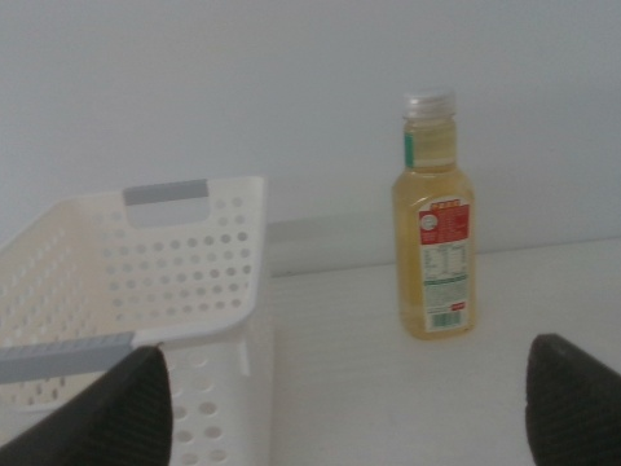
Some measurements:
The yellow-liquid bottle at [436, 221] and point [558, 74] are twenty-five centimetres apart.
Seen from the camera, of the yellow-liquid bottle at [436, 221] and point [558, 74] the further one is point [558, 74].
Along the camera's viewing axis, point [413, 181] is forty-four centimetres out.
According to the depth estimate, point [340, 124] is fifty-nine centimetres from the camera.
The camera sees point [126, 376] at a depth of ten centimetres.
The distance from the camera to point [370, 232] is sixty-four centimetres.
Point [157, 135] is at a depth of fifty-nine centimetres.
